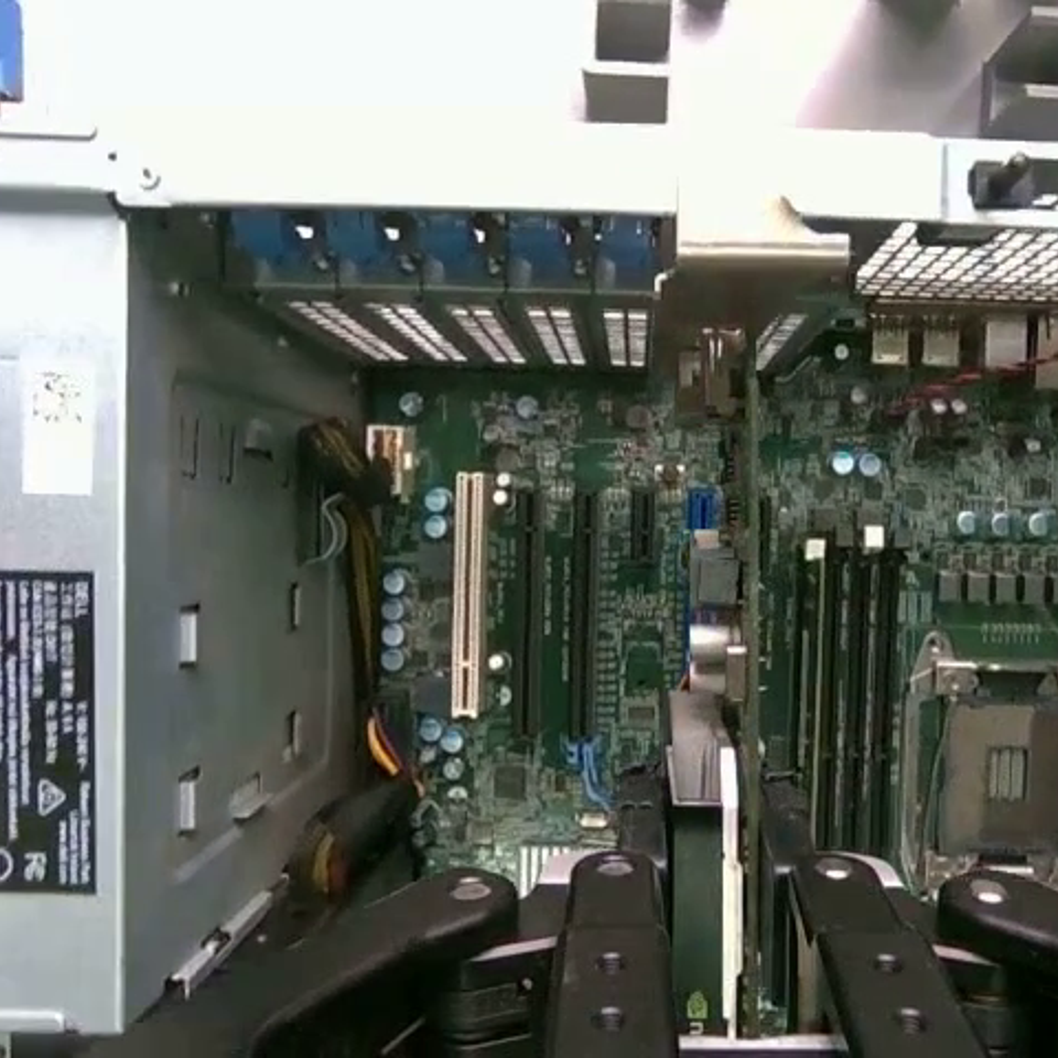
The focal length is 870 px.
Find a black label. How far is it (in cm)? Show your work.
Location: (16, 728)
Edges: (24, 569), (24, 893)
Apparent size = 893 − 569 = 324 px
Actual size ≈ 6.5 cm
Distance = focal length × actual size / apparent size = 870 × 6.5 / 324 = 17.5 cm
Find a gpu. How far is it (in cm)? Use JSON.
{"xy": [699, 847], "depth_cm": 13.3}
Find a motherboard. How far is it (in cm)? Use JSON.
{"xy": [613, 640], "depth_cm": 31.6}
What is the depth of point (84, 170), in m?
0.164
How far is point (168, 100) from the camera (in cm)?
32.4
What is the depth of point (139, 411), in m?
0.175
